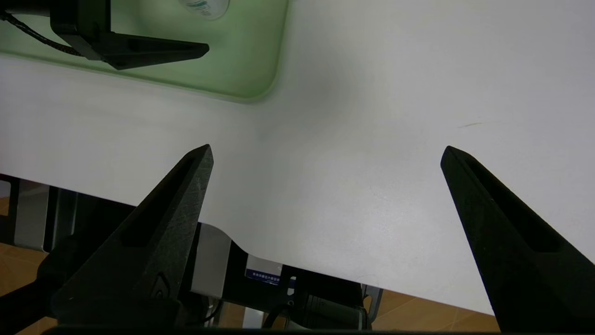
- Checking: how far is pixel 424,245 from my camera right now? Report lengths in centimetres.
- 31.9 cm.
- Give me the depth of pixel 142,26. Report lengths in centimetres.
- 32.9 cm.
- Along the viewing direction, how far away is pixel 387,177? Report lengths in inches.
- 12.4 in.
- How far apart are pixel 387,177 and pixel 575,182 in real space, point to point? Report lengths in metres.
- 0.181 m.
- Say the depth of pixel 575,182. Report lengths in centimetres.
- 29.5 cm.
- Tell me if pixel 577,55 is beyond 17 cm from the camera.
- Yes.
